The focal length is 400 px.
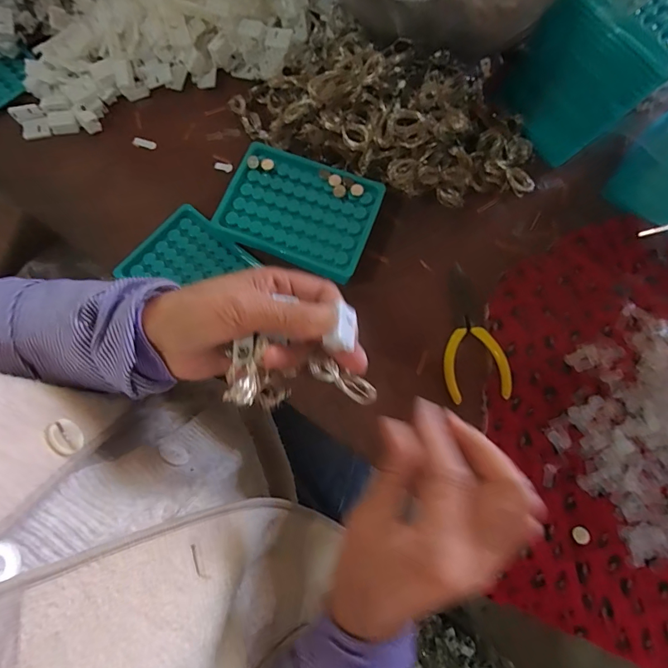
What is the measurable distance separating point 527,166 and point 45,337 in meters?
0.428

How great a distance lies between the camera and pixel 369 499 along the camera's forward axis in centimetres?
24.5

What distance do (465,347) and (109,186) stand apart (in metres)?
0.377

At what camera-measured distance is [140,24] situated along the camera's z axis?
14.83 inches

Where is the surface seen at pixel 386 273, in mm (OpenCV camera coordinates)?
(47, -57, 372)

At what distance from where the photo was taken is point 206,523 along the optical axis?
25.5 cm

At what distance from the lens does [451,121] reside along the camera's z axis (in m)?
0.322

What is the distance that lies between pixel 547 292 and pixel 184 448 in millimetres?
336

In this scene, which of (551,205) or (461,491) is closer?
(461,491)

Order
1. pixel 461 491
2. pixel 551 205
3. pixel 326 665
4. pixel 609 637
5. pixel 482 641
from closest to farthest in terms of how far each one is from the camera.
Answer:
pixel 461 491, pixel 326 665, pixel 609 637, pixel 551 205, pixel 482 641

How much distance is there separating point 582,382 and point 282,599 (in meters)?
0.320

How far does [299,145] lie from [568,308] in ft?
0.927

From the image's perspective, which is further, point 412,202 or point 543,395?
point 412,202

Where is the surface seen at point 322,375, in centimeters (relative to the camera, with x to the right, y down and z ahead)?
(-0.9, 2.9, 28.8)

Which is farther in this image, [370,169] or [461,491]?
[370,169]

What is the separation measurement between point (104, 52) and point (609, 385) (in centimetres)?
56.4

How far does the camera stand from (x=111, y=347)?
24.7cm

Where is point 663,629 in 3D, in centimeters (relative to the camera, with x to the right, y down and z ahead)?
(23.6, 21.2, 31.1)

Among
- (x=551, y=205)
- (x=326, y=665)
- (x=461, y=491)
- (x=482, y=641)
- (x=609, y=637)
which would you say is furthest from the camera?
(x=482, y=641)

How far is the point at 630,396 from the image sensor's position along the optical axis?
0.346 metres

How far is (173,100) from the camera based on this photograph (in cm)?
40.5

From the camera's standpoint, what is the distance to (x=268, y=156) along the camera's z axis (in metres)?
0.366

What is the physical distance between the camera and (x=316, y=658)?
0.844 ft
